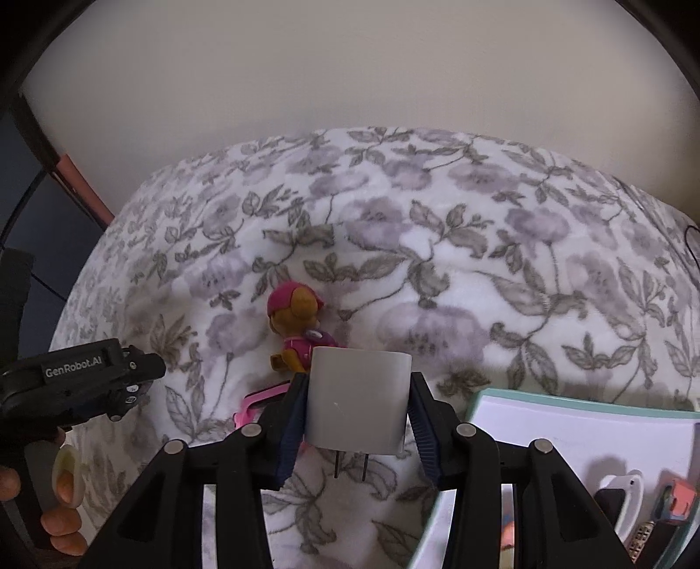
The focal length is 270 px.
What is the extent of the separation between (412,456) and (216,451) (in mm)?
123

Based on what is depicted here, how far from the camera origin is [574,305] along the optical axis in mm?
159

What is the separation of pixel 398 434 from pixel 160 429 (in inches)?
8.99

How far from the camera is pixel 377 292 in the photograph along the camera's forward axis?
202mm

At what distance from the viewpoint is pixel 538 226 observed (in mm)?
199

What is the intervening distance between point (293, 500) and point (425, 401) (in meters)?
0.13

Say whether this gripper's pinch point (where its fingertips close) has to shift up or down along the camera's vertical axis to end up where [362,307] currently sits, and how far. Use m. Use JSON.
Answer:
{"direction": "up", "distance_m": 0.037}

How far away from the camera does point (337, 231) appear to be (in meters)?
0.23

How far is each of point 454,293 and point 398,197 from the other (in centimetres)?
11.8

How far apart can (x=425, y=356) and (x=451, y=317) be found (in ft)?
0.11

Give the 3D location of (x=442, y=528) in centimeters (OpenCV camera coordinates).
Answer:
(5.4, 13.5, 11.7)

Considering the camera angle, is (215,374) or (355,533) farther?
(215,374)

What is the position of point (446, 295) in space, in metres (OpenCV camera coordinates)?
(0.066, -0.009, 0.188)

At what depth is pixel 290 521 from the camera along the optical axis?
138 mm

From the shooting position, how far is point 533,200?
0.698 feet

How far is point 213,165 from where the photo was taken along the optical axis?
1.311ft

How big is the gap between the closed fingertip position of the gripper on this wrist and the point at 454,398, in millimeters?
72

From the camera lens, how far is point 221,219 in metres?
0.30

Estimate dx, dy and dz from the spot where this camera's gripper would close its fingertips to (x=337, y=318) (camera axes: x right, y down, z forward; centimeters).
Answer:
(-1.4, -2.9, 7.2)

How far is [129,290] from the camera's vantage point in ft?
0.97

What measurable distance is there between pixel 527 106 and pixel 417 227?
0.26 m

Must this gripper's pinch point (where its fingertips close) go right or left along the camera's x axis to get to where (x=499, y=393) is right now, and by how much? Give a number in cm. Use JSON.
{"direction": "right", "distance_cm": 7.9}

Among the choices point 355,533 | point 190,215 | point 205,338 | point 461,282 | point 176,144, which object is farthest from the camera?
point 176,144

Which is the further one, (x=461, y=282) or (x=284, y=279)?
(x=284, y=279)

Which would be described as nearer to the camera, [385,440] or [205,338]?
[385,440]

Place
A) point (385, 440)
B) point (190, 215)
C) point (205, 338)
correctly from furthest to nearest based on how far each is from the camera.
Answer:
point (190, 215), point (205, 338), point (385, 440)

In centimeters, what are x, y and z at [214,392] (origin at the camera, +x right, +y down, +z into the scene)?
(-11.6, 7.0, 19.4)
